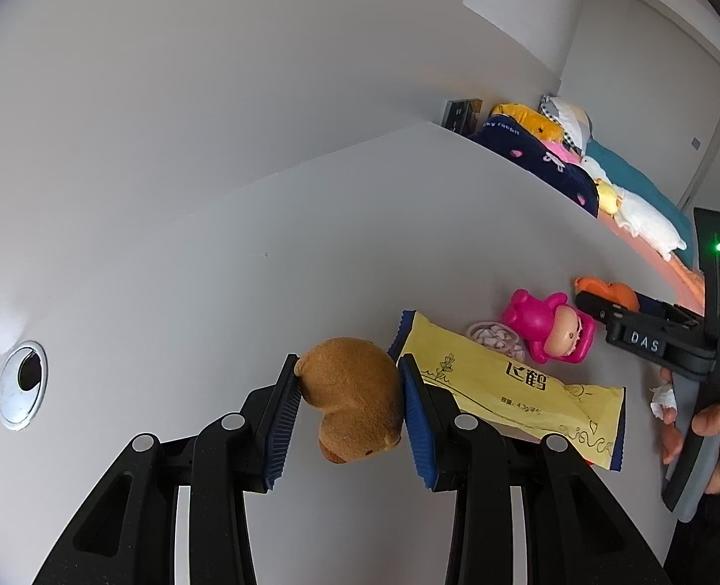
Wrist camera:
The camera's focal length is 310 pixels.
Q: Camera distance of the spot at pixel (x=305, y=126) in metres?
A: 0.250 m
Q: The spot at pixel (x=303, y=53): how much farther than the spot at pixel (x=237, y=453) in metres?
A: 0.124 m
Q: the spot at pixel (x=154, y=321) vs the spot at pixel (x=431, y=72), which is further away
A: the spot at pixel (x=431, y=72)
